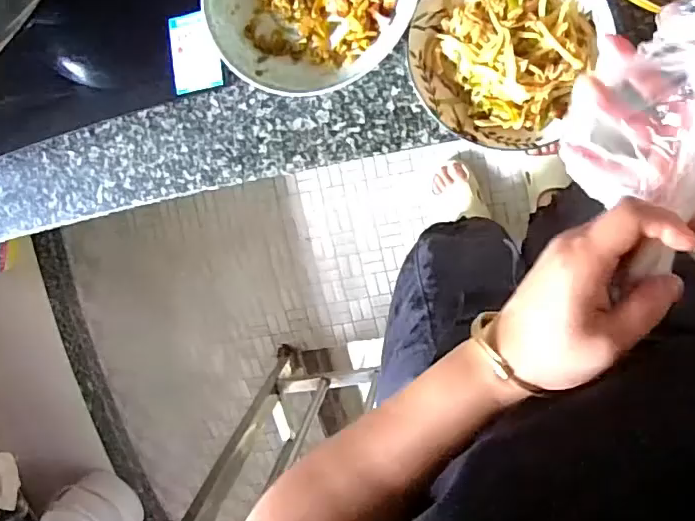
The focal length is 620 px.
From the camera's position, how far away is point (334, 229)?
134.1 cm

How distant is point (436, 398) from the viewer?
330 mm

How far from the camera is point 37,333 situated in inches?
56.95

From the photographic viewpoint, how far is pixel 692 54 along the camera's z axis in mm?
313

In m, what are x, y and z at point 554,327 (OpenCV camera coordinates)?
(0.102, 0.034, 0.293)

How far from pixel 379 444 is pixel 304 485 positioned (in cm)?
5.2

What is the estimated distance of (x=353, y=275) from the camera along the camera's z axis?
4.503 feet

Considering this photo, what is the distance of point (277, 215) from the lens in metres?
1.342

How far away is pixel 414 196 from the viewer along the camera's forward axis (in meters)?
1.279

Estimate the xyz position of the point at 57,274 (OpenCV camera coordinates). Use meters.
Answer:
(-0.730, 0.043, 1.413)

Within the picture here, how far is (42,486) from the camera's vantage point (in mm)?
1473

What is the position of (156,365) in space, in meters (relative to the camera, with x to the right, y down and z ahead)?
(-0.489, 0.258, 1.481)

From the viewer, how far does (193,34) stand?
50.6 cm

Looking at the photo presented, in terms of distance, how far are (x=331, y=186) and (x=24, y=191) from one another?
788 mm
